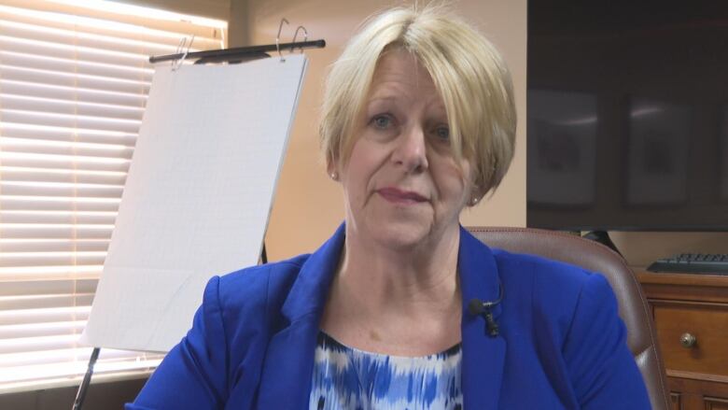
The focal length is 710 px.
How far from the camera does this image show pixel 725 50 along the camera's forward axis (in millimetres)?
1585

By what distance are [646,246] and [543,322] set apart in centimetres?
99

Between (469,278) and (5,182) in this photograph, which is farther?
(5,182)

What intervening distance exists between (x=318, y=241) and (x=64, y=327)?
0.96 m

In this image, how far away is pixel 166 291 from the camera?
1998 millimetres

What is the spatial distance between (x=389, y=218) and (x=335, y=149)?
0.48 feet

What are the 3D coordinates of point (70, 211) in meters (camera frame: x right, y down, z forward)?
(-1.06, 0.02, 2.58)

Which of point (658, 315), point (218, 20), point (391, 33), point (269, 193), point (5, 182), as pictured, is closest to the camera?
point (391, 33)

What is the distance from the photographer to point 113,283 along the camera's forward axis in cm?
208

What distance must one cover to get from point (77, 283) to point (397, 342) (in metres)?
1.92

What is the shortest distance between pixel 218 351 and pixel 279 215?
6.23 feet

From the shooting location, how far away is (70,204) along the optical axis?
2578 mm

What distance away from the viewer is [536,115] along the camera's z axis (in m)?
1.92

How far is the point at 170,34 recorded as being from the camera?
283cm

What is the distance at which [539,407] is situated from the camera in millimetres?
918

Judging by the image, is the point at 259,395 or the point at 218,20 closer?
the point at 259,395

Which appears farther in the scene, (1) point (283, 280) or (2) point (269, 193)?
(2) point (269, 193)

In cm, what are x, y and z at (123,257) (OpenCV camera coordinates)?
(-71, 15, 210)

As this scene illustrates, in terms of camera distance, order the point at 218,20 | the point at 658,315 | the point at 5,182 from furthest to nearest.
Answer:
the point at 218,20
the point at 5,182
the point at 658,315

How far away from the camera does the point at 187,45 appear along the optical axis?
9.41 ft

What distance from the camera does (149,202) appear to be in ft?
6.97

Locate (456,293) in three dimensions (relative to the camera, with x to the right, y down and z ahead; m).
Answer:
(0.14, 0.13, 1.06)

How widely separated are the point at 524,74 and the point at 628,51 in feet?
1.21
